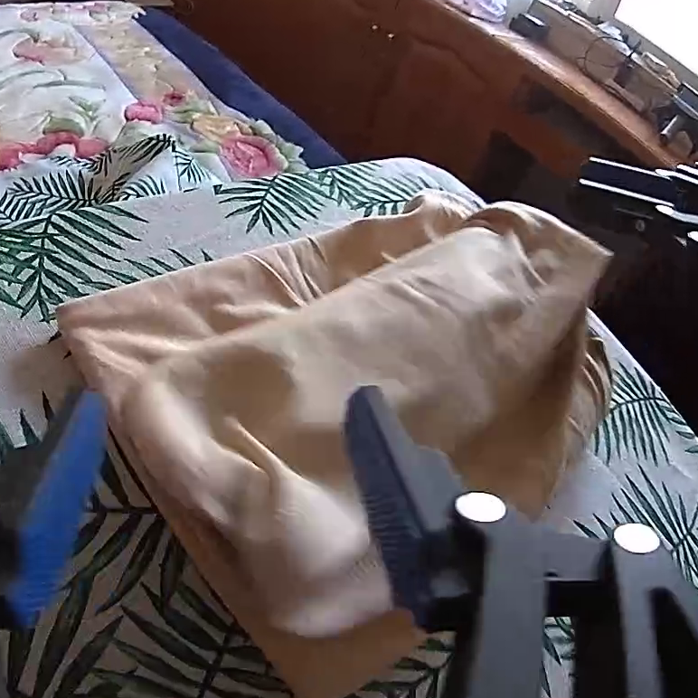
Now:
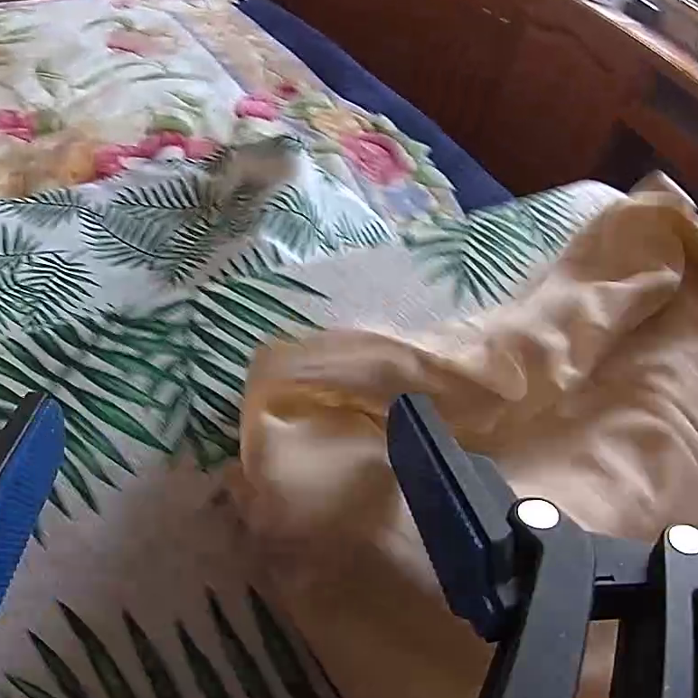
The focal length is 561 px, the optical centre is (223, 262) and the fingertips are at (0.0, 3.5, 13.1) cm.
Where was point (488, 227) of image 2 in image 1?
[290, 182]
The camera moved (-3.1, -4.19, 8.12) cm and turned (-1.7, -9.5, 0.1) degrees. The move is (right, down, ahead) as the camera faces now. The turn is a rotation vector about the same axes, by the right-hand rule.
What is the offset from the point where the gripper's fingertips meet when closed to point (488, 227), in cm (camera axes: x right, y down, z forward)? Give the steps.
In image 1: (290, 182)
Lens distortion: too large to triangulate
Depth ≈ 24.7 cm
Right of the camera ≈ 12.7 cm
Down from the camera ≈ -1.7 cm
From the fingertips = (right, down, depth) - fingertips = (12.7, -1.7, 24.7) - (0.0, 3.5, 13.1) = (12.7, -5.2, 11.6) cm
Between the fingers? no
